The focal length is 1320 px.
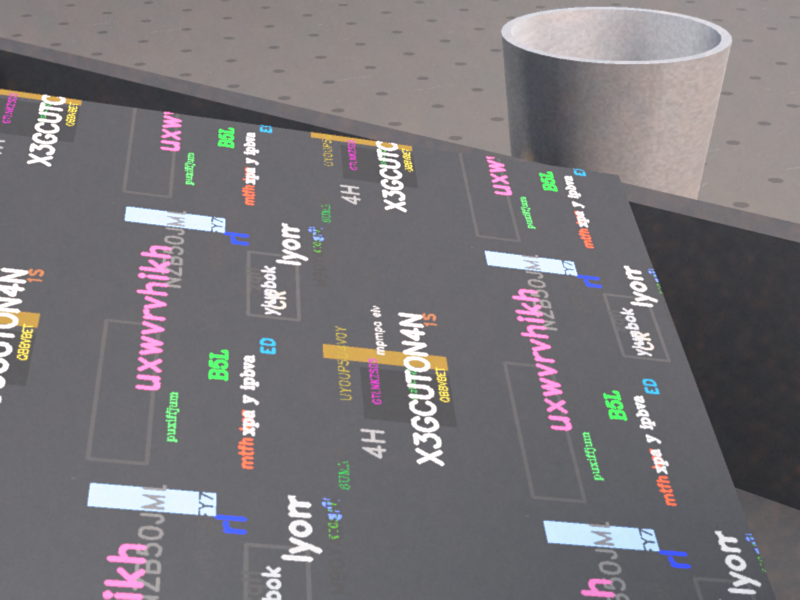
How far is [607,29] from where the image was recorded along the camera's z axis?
0.436 m

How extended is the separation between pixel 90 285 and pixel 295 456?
0.162 ft

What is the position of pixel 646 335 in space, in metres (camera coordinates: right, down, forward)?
(0.046, 0.007, 0.246)

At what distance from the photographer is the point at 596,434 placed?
222mm

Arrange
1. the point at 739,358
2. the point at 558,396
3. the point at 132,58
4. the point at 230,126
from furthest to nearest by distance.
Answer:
the point at 132,58
the point at 739,358
the point at 230,126
the point at 558,396

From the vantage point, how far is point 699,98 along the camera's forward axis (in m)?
0.388

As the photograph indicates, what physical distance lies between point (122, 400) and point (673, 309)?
0.177 meters

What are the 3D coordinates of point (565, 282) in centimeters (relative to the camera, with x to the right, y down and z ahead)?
(3.2, -0.3, 25.4)

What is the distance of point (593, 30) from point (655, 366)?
8.73 inches

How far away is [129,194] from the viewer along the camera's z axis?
0.807 feet

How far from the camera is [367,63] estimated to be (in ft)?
2.403

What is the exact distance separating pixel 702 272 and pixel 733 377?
0.094 ft

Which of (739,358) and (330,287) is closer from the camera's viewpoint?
(330,287)

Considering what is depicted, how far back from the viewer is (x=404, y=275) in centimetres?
24.5

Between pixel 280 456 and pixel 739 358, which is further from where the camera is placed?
pixel 739 358

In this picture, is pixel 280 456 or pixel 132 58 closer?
pixel 280 456

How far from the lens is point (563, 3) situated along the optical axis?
862mm

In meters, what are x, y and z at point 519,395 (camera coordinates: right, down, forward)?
(0.020, 0.016, 0.225)

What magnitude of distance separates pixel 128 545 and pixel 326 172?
104mm

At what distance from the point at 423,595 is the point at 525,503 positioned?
27 mm

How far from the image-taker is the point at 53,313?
0.710 ft

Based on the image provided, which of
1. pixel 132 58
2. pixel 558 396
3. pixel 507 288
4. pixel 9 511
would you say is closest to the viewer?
pixel 9 511

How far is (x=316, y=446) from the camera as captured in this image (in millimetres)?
206
